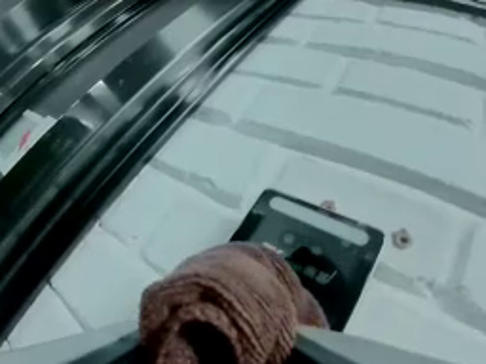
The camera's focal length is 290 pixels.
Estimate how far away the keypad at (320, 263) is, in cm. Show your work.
True size ≈ 6.9 cm
Endpoints: (240, 227), (365, 283)
Size in pixels = √((365 − 240)² + (283 − 227)²) = 137 px
Depth = focal length × true size ÷ size in pixels = 290 × 6.9 ÷ 137 = 14.6 cm
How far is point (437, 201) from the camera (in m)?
0.152
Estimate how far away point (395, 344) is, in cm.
11.9
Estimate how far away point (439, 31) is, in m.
0.241
